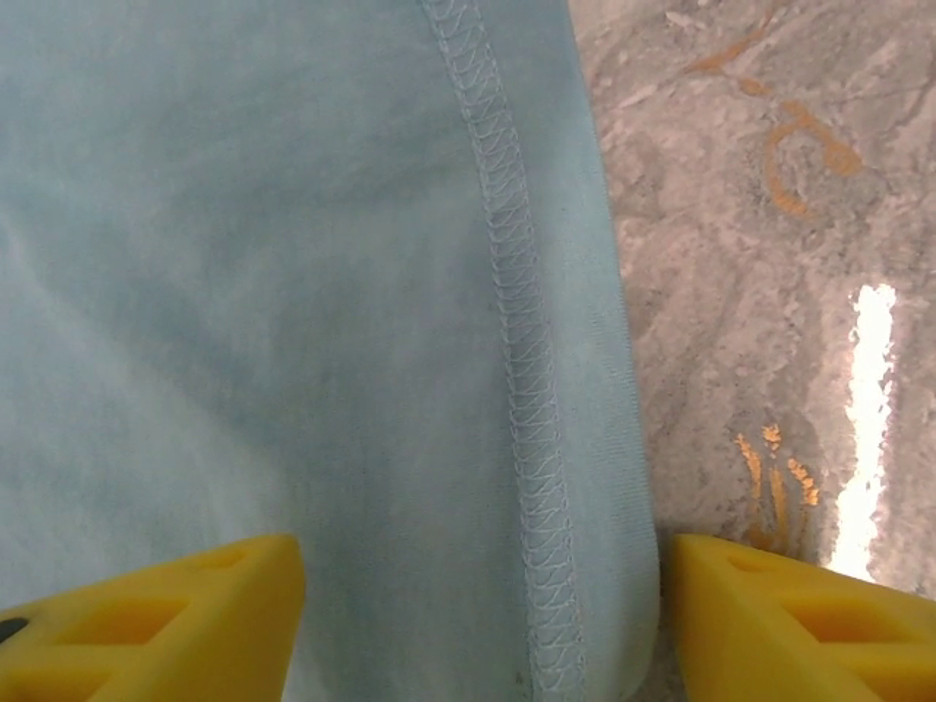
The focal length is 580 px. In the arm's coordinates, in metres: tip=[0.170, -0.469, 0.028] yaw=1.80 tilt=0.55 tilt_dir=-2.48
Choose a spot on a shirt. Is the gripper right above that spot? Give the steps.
Shirt: at (263, 293)
Where the gripper would land: (492, 556)
Offset right in the image ≈ -0.044 m
Offset up in the image ≈ 0.047 m
Image right, in the arm's axes = (cos(yaw), sin(yaw)) = (cos(1.80), sin(1.80)) = (-0.227, 0.974)
Image up, in the arm's axes = (-sin(yaw), cos(yaw)) = (-0.974, -0.227)
Move = offset right × image right + offset up × image up = -0.044 × (-0.227, 0.974) + 0.047 × (-0.974, -0.227) = (-0.036, -0.054) m
Target = tip + move = (0.170, -0.469) + (-0.036, -0.054) = (0.134, -0.523) m
Distance to move = √((-0.036)² + (-0.054)²) = 0.065 m
Lined up (within 0.02 m)? 0.065 ≥ 0.02, so no
